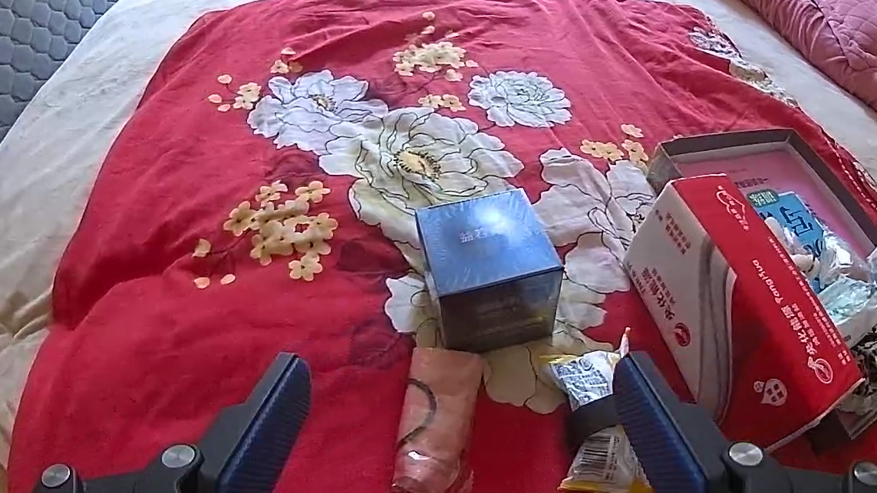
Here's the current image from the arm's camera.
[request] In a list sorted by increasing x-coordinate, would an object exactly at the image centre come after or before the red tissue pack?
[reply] Before
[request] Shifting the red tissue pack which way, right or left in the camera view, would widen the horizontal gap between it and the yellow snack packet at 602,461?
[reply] Right
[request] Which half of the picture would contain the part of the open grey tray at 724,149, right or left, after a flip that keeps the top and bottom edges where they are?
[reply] Left
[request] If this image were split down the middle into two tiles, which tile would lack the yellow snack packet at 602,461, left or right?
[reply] Left
